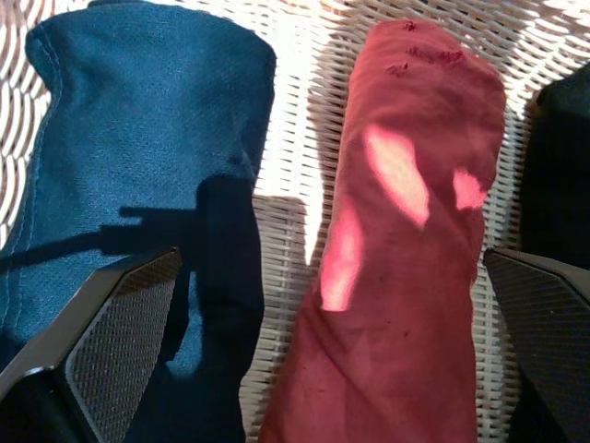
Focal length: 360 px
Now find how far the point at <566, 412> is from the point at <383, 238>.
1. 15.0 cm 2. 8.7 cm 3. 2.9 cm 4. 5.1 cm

2. 8.7 cm

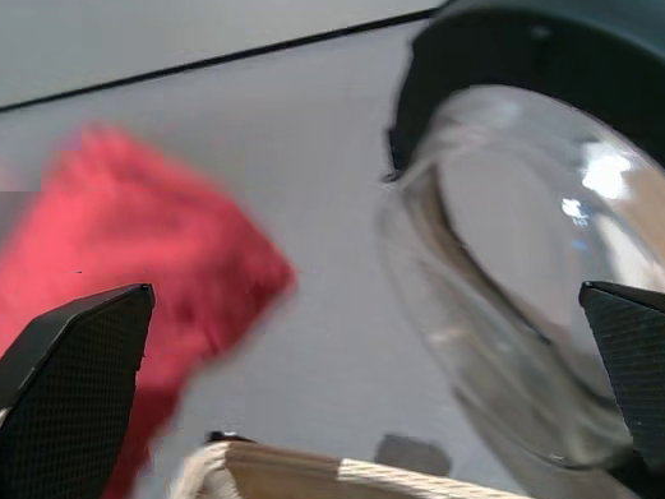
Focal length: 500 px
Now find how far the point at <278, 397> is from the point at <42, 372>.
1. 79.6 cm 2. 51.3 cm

1. 79.6 cm

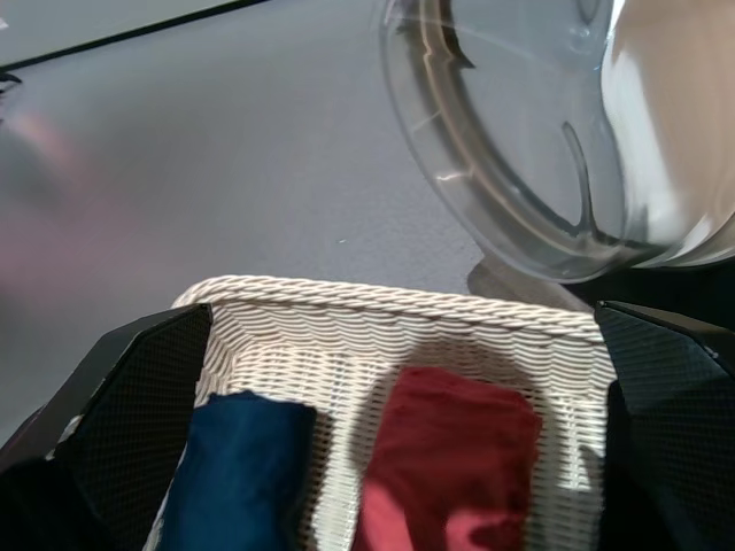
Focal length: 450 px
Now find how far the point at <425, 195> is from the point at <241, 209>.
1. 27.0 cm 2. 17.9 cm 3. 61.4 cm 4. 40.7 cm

4. 40.7 cm

